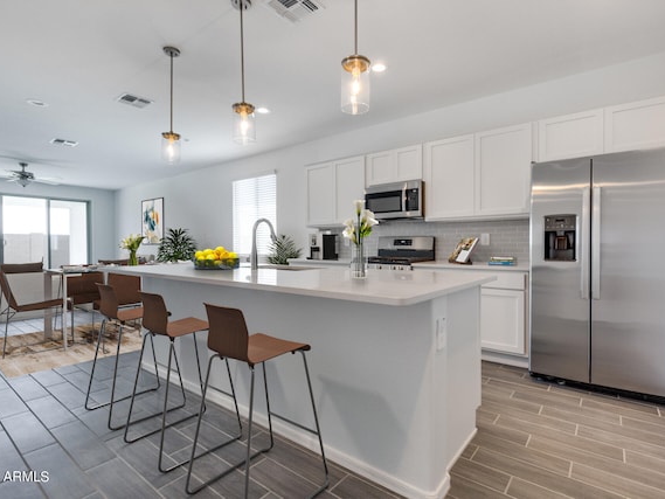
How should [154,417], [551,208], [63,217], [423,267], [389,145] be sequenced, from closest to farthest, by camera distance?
[154,417] → [551,208] → [423,267] → [389,145] → [63,217]

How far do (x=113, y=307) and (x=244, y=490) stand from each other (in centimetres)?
156

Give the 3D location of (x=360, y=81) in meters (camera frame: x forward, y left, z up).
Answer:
(1.96, -0.15, 0.91)

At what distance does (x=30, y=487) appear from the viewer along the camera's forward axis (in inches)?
68.9

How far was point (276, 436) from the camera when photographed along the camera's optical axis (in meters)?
2.16

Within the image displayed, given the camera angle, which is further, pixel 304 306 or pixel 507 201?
pixel 507 201

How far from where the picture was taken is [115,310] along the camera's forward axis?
2521mm

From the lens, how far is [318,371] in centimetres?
200

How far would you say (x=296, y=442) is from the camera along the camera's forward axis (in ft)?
6.82

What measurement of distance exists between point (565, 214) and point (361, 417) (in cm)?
230

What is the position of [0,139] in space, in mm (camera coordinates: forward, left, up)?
(5350, 4805, 1590)

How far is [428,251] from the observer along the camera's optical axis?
4.24 metres

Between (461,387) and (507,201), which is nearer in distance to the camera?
(461,387)

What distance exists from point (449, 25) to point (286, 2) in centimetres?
116

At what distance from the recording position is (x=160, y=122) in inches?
183

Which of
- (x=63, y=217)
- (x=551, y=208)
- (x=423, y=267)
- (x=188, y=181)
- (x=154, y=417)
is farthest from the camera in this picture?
(x=63, y=217)

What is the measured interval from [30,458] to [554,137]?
14.3 ft

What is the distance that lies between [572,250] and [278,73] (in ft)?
9.72

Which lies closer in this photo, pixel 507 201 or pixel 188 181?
pixel 507 201

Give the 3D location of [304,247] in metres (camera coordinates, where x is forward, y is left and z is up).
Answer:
(5.56, 0.43, 0.03)

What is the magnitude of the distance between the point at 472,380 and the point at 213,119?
13.5 feet

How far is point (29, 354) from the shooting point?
12.8 ft

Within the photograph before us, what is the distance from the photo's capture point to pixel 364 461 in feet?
5.91
